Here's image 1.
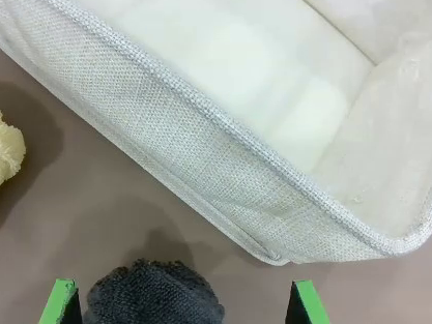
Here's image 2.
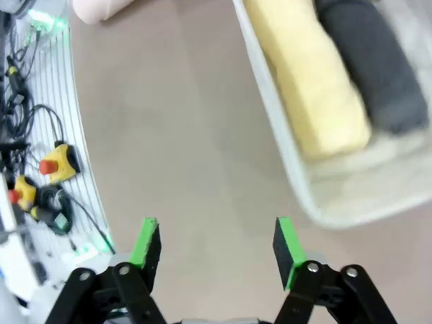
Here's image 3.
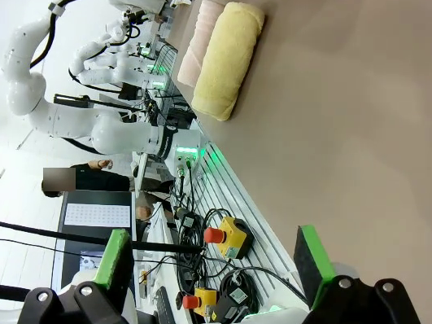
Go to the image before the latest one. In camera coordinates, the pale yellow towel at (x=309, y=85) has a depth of 23.6 cm.
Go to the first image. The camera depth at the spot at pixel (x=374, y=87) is 28.1 cm.
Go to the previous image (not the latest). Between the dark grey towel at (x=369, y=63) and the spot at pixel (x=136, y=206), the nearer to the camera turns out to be the dark grey towel at (x=369, y=63).
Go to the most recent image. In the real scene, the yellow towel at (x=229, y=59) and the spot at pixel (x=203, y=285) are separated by 68.5 cm, point to point.
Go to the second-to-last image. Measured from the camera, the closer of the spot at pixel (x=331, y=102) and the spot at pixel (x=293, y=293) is the spot at pixel (x=293, y=293).
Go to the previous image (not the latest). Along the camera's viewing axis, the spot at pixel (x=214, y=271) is 36.1 cm out.
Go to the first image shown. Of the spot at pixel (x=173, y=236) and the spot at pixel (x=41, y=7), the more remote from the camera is the spot at pixel (x=173, y=236).
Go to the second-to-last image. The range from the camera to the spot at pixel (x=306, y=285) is 8.7 cm.
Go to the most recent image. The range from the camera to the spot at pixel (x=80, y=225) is 121.6 cm.
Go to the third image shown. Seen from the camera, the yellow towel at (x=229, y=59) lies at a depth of 48.7 cm.
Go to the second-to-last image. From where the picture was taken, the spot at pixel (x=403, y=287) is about 28.0 cm away.
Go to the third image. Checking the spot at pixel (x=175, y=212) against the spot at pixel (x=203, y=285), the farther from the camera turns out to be the spot at pixel (x=175, y=212).
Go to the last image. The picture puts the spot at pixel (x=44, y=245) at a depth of 286.2 cm.
